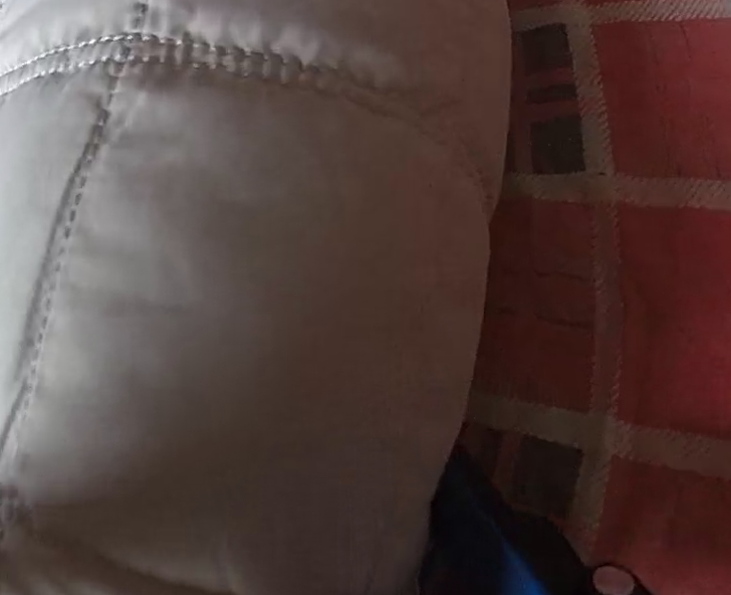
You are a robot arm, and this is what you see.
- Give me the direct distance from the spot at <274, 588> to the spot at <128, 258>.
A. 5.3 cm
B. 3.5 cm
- A. 5.3 cm
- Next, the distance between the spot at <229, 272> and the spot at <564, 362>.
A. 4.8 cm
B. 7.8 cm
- B. 7.8 cm
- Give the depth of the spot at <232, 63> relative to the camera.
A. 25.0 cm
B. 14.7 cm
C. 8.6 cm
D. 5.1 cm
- C. 8.6 cm
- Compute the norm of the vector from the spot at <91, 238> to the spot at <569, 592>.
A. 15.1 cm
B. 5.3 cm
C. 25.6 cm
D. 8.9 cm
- D. 8.9 cm
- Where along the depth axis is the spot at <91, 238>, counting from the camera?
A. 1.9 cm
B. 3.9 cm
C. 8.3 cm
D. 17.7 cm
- C. 8.3 cm
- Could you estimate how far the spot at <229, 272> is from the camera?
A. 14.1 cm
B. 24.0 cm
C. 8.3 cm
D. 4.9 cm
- C. 8.3 cm
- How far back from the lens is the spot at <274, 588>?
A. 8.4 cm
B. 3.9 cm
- A. 8.4 cm
